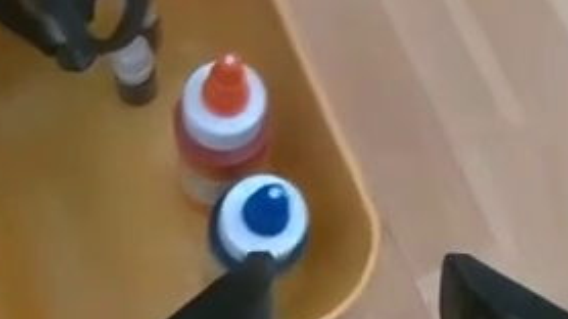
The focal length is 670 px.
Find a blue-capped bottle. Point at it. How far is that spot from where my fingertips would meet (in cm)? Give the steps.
Where the fingertips would meet: at (362, 302), depth: about 10.9 cm
Blue-capped bottle: at (262, 213), depth: about 20.7 cm
Ahead = object depth - fingertip depth = 20.7 - 10.9 = 9.8 cm
Right of the fingertips: about -2.1 cm
Down from the fingertips: about -1.1 cm
Distance = sqrt(ahead^2 + right^2 + down^2) = sqrt(9.8^2 + (-2.1)^2 + (-1.1)^2) = 10.1 cm
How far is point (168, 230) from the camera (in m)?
0.299
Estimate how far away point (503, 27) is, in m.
0.359
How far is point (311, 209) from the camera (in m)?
0.268
